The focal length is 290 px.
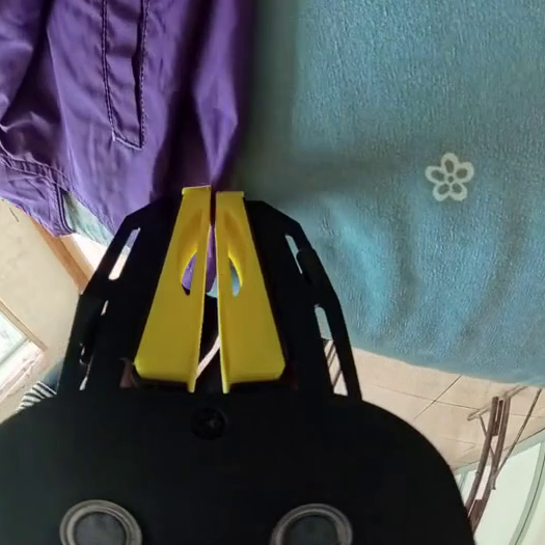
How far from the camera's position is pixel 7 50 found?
9.4 cm

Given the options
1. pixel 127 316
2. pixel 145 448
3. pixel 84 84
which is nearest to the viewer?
pixel 145 448

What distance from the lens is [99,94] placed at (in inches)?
4.55

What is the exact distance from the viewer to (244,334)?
7.4 centimetres

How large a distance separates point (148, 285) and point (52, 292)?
282.6 cm

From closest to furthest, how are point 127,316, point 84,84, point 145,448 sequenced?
point 145,448 < point 127,316 < point 84,84

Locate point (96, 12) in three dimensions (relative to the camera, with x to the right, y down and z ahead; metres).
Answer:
(-0.079, -0.119, 0.082)

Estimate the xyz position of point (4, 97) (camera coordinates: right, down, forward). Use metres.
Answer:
(-0.186, -0.114, 0.120)

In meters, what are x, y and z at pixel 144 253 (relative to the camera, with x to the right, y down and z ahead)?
(-0.038, -0.005, 0.083)

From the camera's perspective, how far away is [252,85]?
3.75 inches

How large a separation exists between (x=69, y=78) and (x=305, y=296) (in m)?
0.171

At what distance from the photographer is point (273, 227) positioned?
10.0 centimetres

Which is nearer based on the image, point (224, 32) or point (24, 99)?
point (224, 32)

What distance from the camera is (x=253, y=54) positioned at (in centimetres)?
8.6

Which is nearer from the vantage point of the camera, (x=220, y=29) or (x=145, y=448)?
(x=145, y=448)

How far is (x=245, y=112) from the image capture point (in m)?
0.101

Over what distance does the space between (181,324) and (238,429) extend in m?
0.031

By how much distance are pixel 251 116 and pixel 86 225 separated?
0.741 feet

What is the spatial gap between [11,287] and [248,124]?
8.941 feet

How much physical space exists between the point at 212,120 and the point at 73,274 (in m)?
2.795

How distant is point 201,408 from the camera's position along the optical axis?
2.10 inches

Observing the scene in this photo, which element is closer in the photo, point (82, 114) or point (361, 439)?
point (361, 439)

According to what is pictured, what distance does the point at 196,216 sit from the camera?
101 mm
